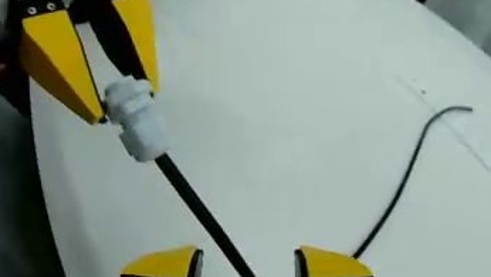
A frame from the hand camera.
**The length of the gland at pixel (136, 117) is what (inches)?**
1.4 inches.

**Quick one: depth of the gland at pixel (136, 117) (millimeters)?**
113 millimeters.

